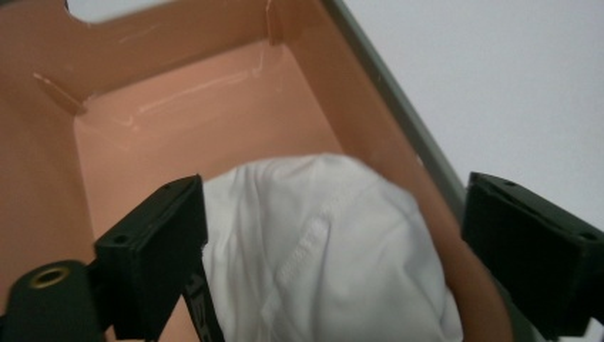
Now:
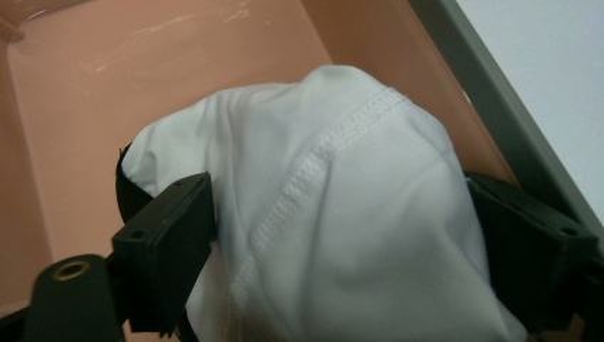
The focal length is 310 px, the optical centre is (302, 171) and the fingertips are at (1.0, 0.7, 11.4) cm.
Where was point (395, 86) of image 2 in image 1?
[375, 163]
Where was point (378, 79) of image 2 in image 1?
[363, 160]
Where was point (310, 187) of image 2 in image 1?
[317, 240]
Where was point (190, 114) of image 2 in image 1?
[224, 180]
